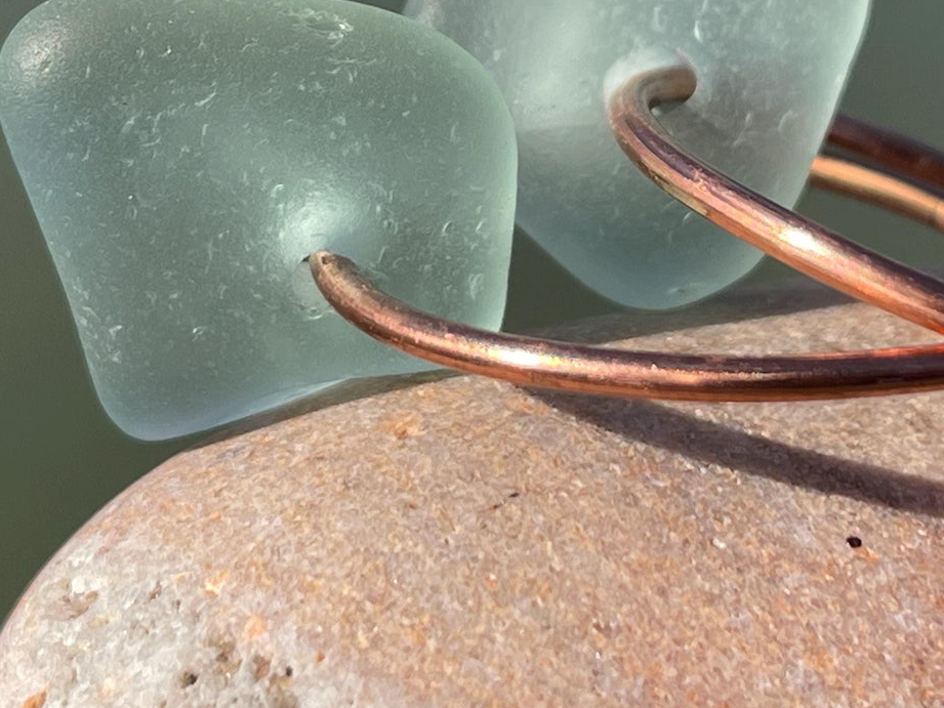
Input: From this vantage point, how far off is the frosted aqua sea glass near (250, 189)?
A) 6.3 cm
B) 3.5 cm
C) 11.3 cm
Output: A
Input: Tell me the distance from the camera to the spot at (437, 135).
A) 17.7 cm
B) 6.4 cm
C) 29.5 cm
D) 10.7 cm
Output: B
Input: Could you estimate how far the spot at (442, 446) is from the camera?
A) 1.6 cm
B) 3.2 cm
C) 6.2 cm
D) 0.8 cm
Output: C
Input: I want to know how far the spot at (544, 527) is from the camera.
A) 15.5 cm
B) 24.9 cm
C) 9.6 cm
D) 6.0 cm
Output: D
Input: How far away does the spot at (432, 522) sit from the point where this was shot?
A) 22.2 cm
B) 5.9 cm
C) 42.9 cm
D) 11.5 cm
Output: B
